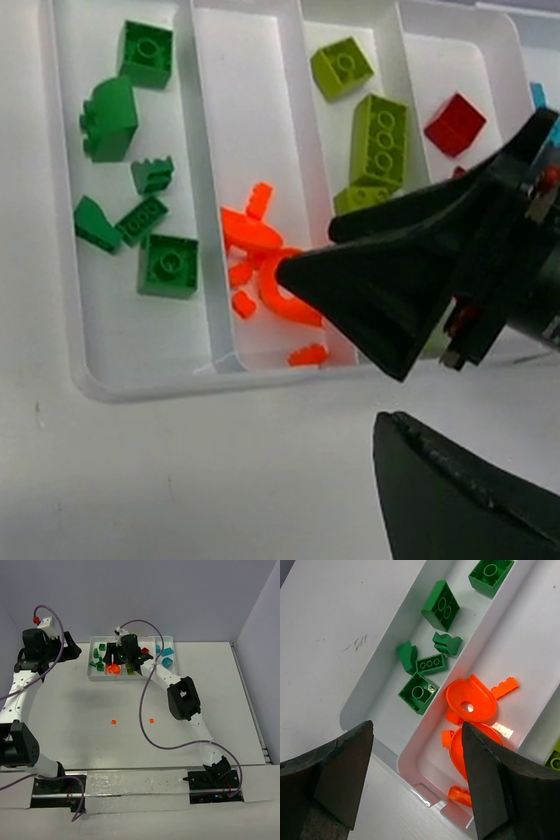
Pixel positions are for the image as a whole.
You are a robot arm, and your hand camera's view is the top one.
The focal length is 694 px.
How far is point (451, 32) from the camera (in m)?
0.533
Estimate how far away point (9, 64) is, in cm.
42.3
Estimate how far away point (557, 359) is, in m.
0.514
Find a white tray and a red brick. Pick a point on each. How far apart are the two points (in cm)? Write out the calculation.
White tray: at (158, 391), depth ≈ 40.2 cm
Red brick: at (454, 123), depth ≈ 49.8 cm
Gap across the image ≈ 27.9 cm
Depth gap = 49.8 − 40.2 = 9.6 cm
Straight-line distance = √(gap across the image² + depth gap²) = √(27.9² + 9.6²) = 29.5 cm
